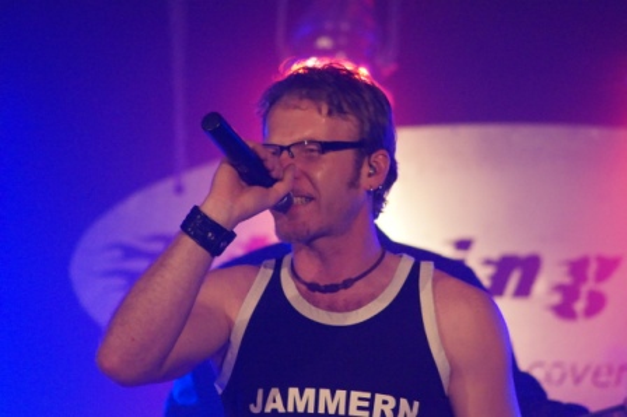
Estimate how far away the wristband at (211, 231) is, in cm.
740.0
